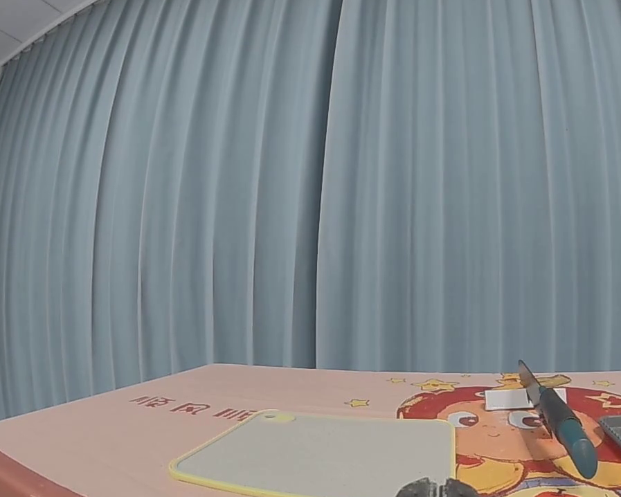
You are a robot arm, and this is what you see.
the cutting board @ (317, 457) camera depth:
30.5 cm.
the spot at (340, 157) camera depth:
130.4 cm.
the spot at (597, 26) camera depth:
104.6 cm.
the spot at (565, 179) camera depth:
101.8 cm.
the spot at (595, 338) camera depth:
90.9 cm.
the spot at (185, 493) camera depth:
25.1 cm.
